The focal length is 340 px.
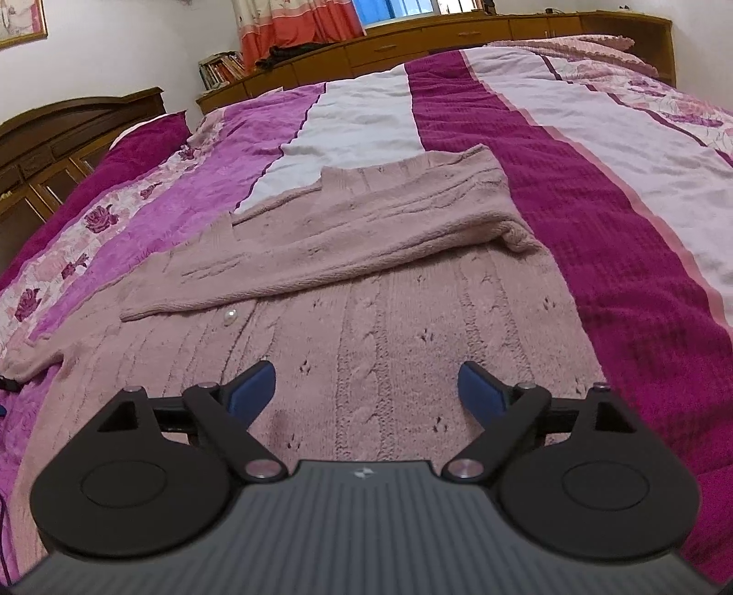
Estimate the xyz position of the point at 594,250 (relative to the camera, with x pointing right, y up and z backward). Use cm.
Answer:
(15.6, 2.4, -19.4)

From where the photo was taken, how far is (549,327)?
0.524 feet

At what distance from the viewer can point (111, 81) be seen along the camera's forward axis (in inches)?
51.33

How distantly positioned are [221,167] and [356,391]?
0.805m

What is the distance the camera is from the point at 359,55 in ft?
6.466

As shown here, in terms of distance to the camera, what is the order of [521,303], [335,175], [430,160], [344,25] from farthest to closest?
[344,25] → [335,175] → [430,160] → [521,303]

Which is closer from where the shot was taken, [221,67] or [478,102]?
[478,102]

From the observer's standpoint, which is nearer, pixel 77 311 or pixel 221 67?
pixel 77 311

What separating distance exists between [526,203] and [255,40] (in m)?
2.722

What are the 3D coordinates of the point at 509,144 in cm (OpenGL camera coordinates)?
(17.1, 16.7, -35.9)

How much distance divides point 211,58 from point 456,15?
1.952 meters

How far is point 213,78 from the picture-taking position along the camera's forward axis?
2234mm

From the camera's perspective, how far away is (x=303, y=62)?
2.013 metres

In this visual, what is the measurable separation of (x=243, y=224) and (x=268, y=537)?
1.362ft

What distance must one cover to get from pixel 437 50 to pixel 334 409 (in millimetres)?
2478

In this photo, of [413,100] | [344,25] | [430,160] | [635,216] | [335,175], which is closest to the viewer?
[635,216]

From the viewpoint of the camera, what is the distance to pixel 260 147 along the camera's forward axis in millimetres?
760

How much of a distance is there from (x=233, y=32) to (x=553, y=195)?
304.3 cm

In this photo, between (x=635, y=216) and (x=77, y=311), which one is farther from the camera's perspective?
(x=77, y=311)

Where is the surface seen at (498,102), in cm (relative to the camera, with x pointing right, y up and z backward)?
(25.8, 35.4, -56.2)

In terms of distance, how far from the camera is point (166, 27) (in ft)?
5.662

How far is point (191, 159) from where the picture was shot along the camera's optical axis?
1.143 metres

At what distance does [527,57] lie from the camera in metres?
0.713
